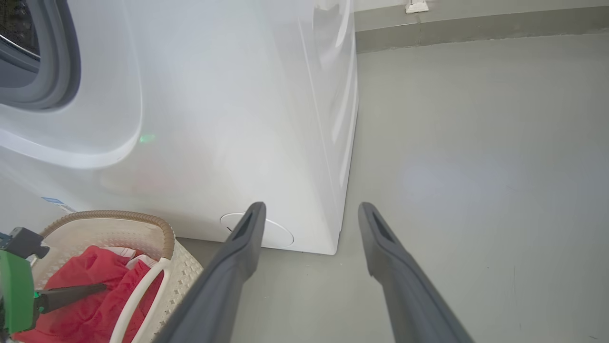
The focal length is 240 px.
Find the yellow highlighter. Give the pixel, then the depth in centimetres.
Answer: I don't see any yellow highlighter in this image.
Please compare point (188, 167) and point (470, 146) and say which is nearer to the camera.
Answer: point (188, 167)
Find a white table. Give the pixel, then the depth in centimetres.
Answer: I can't spot any white table.
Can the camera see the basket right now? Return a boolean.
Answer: true
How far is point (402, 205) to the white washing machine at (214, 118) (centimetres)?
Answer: 32.0 centimetres
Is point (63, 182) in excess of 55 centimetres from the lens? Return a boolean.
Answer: false
